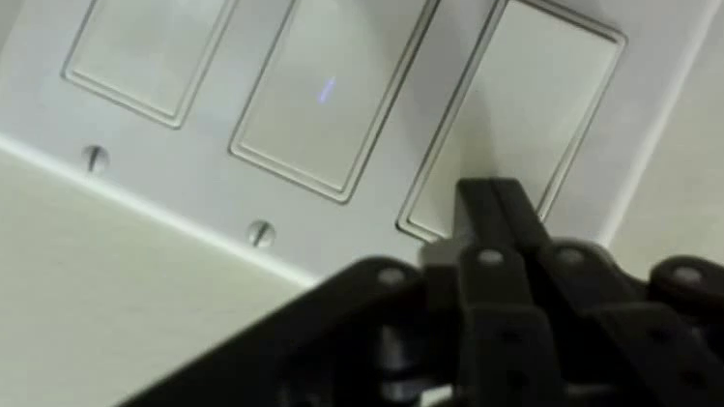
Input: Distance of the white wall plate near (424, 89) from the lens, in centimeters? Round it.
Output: 18
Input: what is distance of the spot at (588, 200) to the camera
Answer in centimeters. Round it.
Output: 18
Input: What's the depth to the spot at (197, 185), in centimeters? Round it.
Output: 18
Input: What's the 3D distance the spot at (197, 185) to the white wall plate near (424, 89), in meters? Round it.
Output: 0.06
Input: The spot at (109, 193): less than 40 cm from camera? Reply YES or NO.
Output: YES.
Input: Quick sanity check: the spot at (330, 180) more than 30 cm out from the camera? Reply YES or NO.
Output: NO.
